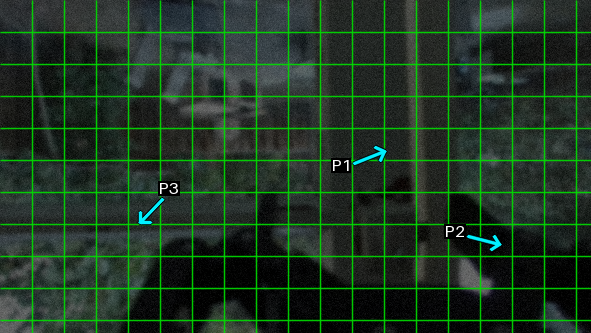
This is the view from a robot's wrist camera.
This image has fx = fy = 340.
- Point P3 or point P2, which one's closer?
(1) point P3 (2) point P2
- (2)
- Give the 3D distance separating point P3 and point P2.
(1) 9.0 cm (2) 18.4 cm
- (2)
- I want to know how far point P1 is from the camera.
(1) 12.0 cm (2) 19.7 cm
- (2)
